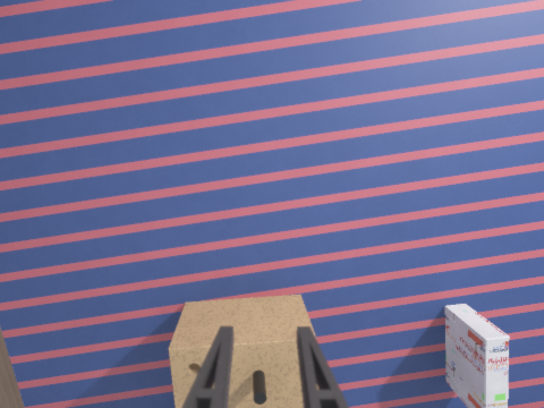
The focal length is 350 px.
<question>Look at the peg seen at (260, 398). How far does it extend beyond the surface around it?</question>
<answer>2.4 cm.</answer>
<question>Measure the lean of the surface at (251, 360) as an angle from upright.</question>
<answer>90°.</answer>
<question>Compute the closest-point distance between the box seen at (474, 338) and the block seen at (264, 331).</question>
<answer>14.0 cm.</answer>
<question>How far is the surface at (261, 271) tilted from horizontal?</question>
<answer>0°.</answer>
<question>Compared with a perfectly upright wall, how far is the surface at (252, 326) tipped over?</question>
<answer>0°.</answer>
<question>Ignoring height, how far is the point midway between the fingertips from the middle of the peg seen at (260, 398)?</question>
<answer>10.9 cm.</answer>
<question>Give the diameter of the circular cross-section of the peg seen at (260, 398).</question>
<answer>0.9 cm.</answer>
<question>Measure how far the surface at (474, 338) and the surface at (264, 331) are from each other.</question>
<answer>18.2 cm.</answer>
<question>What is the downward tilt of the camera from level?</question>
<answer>79°.</answer>
